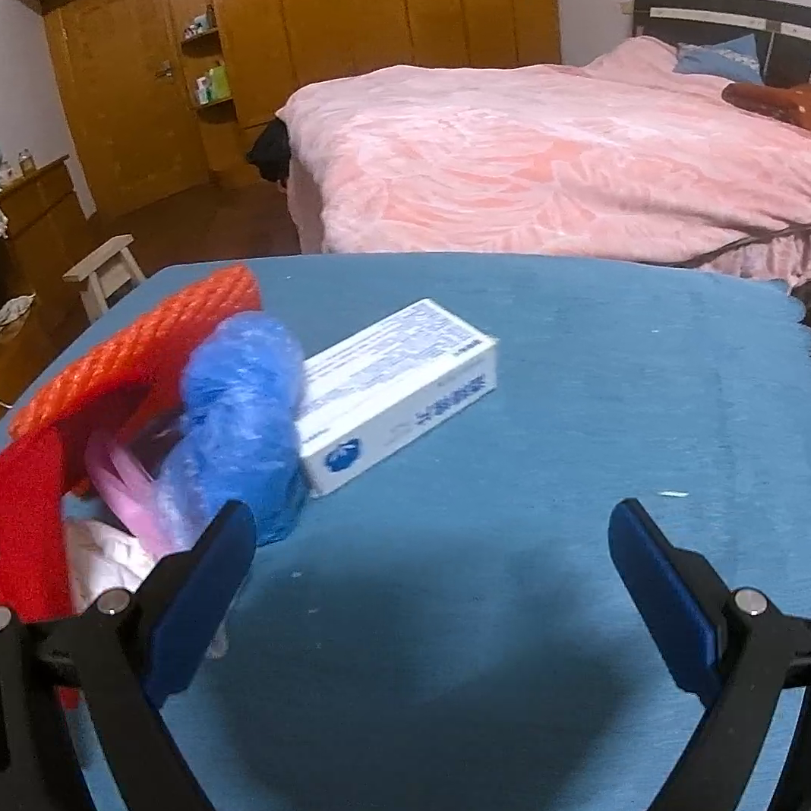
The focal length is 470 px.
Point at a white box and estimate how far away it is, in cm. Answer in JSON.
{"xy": [400, 386], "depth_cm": 20.0}
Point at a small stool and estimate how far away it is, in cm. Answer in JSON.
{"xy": [108, 272], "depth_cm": 142.6}
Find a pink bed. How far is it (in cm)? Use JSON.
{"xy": [582, 158], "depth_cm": 51.4}
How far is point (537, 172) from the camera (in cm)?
50.4
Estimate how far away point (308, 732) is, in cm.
12.2
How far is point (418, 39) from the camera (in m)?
2.385
